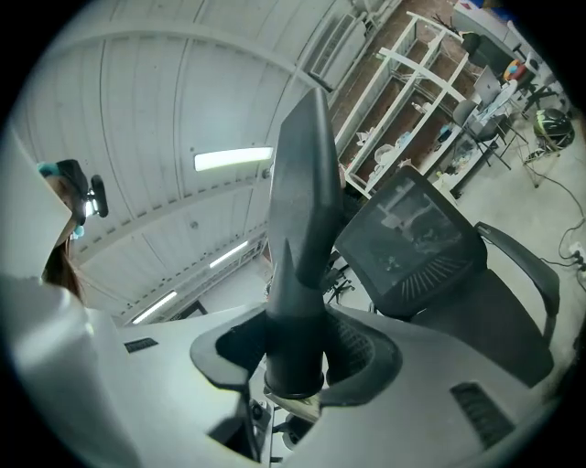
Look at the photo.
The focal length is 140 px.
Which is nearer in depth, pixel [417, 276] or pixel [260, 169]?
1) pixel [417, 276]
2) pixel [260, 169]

1

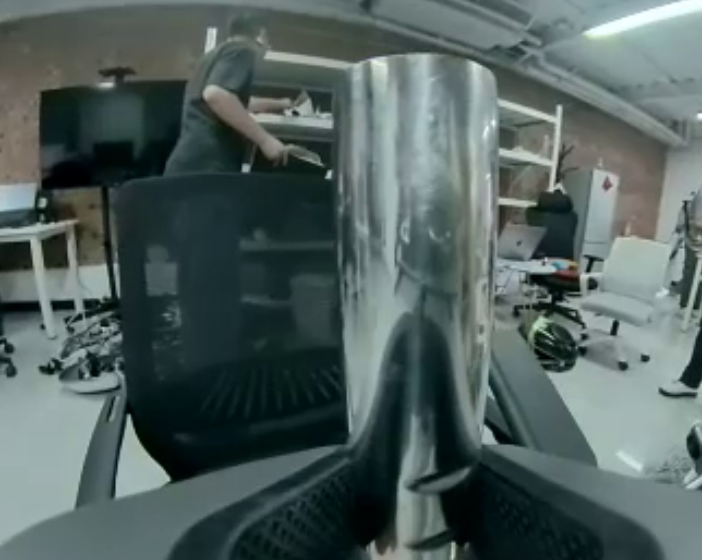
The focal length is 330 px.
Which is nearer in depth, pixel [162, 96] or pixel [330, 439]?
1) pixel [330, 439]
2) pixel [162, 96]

1

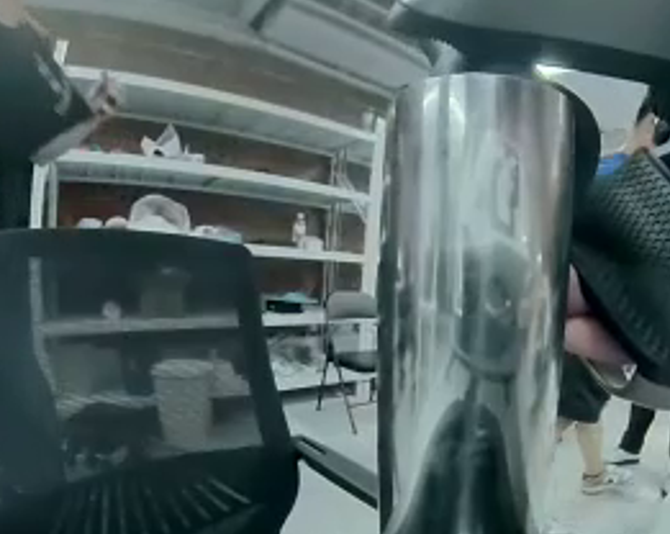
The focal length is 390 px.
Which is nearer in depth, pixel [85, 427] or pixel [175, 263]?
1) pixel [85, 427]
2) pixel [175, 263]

1

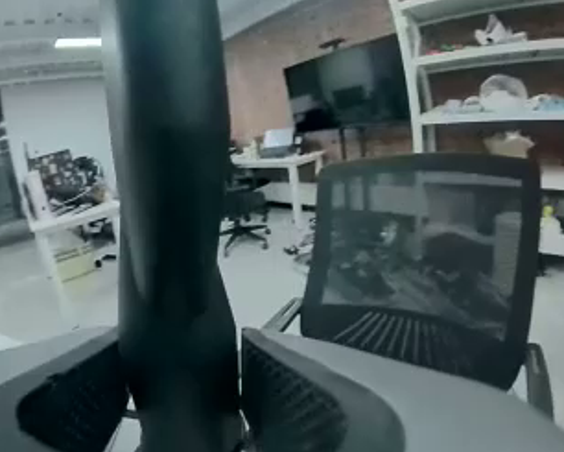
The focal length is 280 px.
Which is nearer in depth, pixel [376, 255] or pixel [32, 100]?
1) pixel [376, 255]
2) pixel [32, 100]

1

